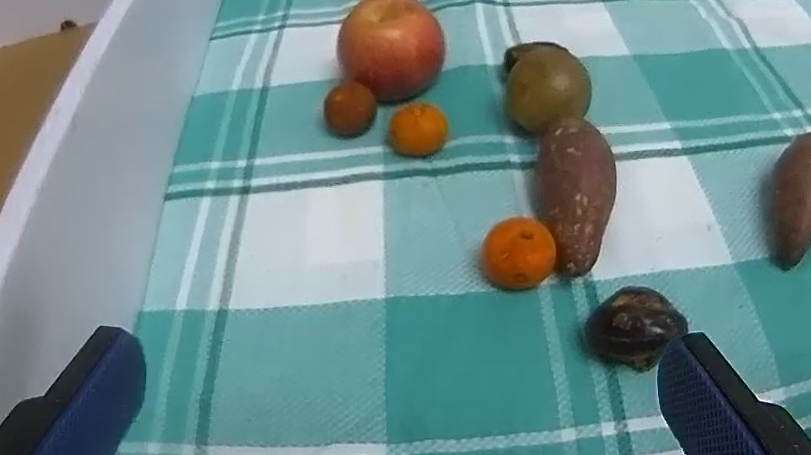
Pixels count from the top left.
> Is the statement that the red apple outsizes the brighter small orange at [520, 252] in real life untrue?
no
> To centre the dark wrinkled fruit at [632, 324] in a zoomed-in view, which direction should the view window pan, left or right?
right
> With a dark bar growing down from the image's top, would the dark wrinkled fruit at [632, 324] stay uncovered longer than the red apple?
yes
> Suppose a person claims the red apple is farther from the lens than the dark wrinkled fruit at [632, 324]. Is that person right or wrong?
right
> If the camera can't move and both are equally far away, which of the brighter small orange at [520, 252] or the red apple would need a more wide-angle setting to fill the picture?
the red apple
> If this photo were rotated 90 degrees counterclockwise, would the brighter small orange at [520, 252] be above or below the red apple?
above
